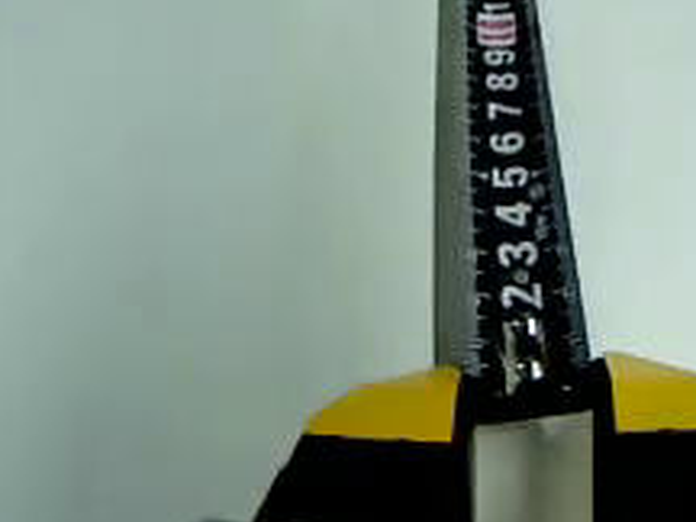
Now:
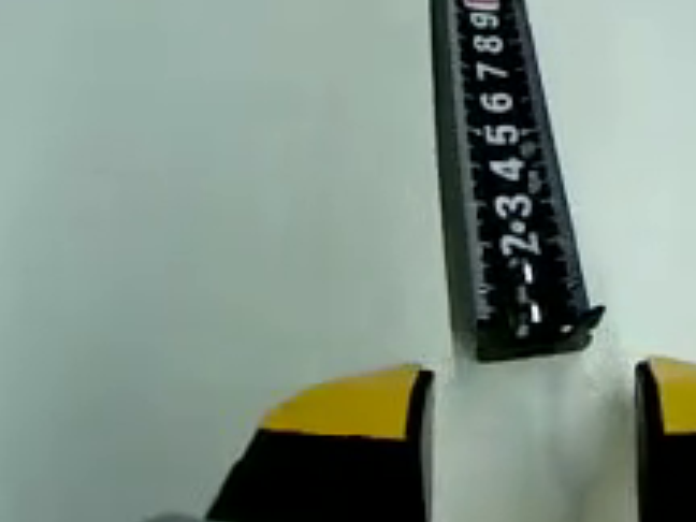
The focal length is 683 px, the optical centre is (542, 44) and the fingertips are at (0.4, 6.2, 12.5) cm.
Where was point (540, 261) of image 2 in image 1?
[543, 315]
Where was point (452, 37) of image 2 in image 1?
[462, 76]
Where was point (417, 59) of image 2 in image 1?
[421, 102]
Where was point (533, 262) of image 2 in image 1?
[535, 316]
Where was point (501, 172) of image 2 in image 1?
[505, 217]
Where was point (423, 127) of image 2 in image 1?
[423, 171]
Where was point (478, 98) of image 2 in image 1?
[486, 140]
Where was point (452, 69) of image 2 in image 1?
[459, 110]
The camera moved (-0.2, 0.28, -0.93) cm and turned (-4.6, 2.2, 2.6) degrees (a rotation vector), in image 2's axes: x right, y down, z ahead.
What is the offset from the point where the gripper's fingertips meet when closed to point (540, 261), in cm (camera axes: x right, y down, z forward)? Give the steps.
In image 1: (543, 315)
Lens distortion: too large to triangulate
Depth by eye ≈ 13.4 cm
Right of the camera = (x − centre x) × depth ÷ focal length = (540 − 542) × 13.4 ÷ 683 = 0.0 cm
Down from the camera = (y − centre y) × depth ÷ focal length = (261 − 44) × 13.4 ÷ 683 = 4.3 cm
Offset = (right, down, depth) − fingertips = (0.0, 4.3, 13.4) − (0.4, 6.2, 12.5) = (-0.4, -1.9, 0.9) cm
Is that point where the fingertips would close? maybe
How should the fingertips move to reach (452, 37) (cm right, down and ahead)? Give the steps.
In image 1: (462, 76)
Lens distortion: too large to triangulate
Depth by eye ≈ 17.8 cm
Right of the camera = (x − centre x) × depth ÷ focal length = (452 − 542) × 17.8 ÷ 683 = -2.3 cm
Down from the camera = (y − centre y) × depth ÷ focal length = (37 − 44) × 17.8 ÷ 683 = -0.2 cm
Offset = (right, down, depth) − fingertips = (-2.3, -0.2, 17.8) − (0.4, 6.2, 12.5) = (-2.7, -6.4, 5.3) cm
Is that point where the fingertips would close? no
